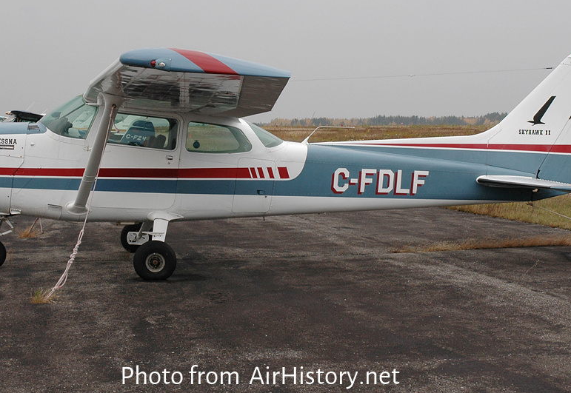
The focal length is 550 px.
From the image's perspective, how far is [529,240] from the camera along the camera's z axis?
957cm

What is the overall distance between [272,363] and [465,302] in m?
2.72

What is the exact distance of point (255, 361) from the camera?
423cm

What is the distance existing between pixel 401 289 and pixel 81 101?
4.46 m

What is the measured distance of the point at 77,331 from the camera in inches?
187

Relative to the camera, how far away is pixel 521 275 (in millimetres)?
7235

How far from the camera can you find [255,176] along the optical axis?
7.15 meters

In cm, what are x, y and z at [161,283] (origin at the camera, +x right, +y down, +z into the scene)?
(-145, 102, 640)

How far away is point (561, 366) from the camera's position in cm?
432

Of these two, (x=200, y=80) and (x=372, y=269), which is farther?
(x=372, y=269)

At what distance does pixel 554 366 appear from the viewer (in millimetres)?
4321

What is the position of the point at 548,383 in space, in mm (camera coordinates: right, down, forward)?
(1857, 1319, 4008)

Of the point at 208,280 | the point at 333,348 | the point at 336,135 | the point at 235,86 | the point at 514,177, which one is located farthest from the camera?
the point at 336,135

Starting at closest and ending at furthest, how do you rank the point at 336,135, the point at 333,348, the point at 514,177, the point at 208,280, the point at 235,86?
the point at 333,348 < the point at 235,86 < the point at 208,280 < the point at 514,177 < the point at 336,135

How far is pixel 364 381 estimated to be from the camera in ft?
13.0

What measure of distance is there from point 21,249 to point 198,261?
275 centimetres

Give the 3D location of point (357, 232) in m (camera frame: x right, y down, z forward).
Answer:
(1.36, 0.67, 10.54)

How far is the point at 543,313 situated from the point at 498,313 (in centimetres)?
46

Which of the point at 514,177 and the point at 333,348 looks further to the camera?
the point at 514,177

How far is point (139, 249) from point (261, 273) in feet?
5.25

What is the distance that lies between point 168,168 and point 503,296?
4.19 meters

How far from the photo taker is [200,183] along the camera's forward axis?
272 inches
